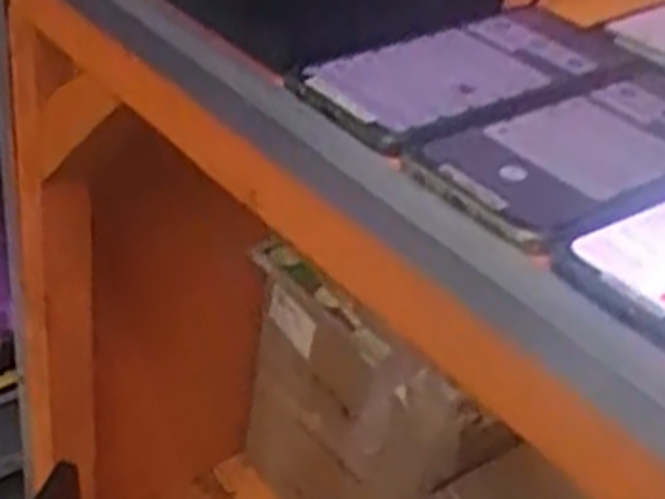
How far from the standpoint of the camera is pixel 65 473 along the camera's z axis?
0.833 metres

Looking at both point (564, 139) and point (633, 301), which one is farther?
point (564, 139)

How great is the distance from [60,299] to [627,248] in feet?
1.620

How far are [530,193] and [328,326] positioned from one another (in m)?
0.484

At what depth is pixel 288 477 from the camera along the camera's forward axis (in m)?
1.018

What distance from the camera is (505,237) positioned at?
43.3cm

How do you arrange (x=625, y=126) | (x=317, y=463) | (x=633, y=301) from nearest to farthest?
(x=633, y=301), (x=625, y=126), (x=317, y=463)

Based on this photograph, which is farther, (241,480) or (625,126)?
(241,480)

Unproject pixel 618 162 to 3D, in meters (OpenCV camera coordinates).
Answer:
(0.118, -0.036, 0.478)

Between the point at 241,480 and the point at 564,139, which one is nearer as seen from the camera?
the point at 564,139

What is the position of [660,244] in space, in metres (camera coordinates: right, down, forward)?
(0.123, -0.002, 0.431)

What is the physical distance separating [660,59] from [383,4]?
0.149 m

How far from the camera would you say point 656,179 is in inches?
18.62

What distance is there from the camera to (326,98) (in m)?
0.504

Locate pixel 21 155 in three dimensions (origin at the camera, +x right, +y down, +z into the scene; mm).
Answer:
(-210, -64, 760)

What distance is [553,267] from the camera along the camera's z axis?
0.422 meters

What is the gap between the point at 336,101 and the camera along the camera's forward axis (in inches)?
19.75

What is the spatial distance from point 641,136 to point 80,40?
30.3 cm

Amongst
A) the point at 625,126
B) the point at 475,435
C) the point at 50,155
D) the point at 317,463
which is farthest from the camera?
the point at 317,463

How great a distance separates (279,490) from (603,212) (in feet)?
2.094

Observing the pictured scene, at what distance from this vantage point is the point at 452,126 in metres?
0.493

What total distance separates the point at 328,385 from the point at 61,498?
25.2 cm

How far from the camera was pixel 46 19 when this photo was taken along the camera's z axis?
629 mm
